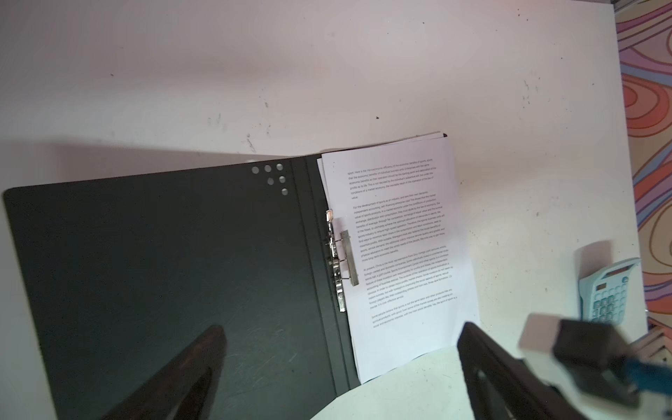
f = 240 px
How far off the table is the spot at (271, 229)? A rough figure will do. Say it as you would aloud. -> zero millimetres
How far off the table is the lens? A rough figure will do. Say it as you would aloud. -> three hundred ten millimetres
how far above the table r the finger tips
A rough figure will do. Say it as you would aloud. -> two hundred nineteen millimetres
